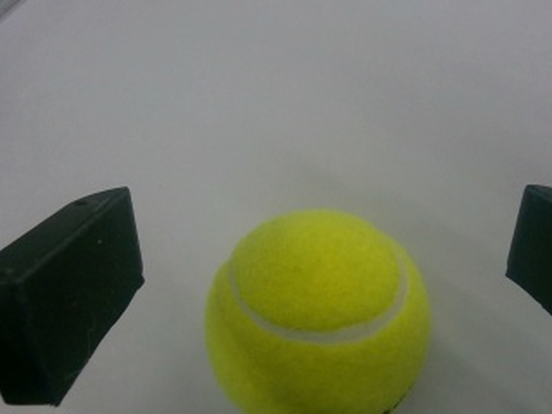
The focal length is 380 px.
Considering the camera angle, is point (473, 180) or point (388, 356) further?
point (473, 180)

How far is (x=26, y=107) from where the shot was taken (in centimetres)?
24.1

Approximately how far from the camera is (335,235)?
0.317 feet

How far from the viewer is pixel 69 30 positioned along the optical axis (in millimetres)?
261

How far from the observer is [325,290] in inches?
3.44

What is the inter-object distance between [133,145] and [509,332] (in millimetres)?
194

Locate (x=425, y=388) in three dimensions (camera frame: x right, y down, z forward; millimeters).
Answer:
(53, 64, 128)

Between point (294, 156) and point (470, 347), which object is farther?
point (294, 156)

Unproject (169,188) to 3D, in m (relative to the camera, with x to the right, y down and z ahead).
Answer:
(-0.052, -0.009, 0.190)

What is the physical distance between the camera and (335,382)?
8.4 centimetres

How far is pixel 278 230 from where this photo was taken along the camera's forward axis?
0.102m

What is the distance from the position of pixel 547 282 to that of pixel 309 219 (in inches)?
2.21

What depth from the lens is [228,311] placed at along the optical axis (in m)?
0.096

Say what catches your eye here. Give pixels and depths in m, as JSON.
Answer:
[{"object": "yellow tennis ball", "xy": [318, 313], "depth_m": 0.086}]

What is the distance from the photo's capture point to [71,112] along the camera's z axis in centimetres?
22.9

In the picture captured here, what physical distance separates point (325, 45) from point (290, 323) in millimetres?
161

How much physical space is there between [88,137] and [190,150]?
0.219 feet

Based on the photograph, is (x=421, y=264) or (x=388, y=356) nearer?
(x=388, y=356)
